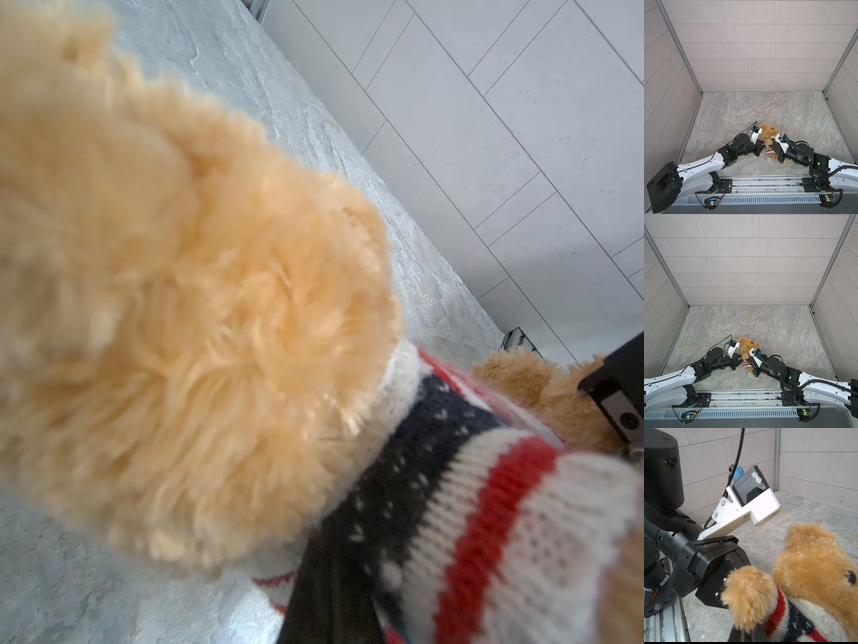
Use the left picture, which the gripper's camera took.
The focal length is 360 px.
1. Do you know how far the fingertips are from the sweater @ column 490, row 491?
About 0.050 m straight-line.
